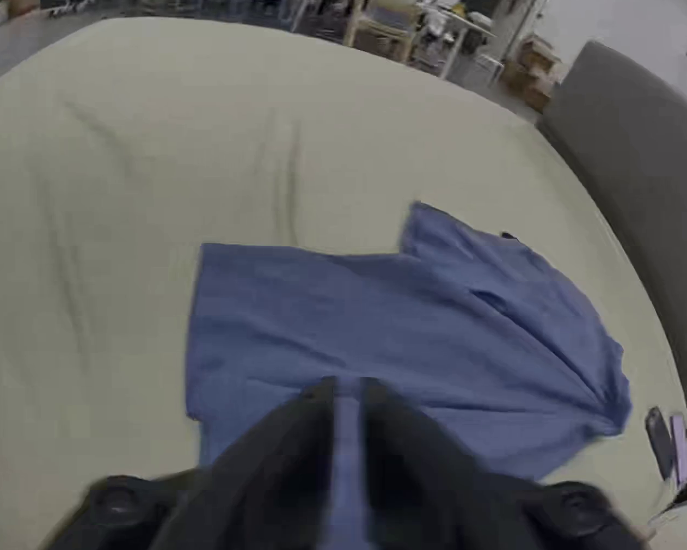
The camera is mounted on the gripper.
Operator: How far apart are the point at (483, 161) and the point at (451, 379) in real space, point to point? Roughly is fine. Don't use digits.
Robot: fifty-seven centimetres
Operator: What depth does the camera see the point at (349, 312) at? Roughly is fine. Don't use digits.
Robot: thirty-four centimetres
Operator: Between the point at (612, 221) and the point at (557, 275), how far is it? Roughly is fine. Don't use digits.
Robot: fifty-eight centimetres
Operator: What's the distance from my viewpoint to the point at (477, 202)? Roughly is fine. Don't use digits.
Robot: fifty-five centimetres
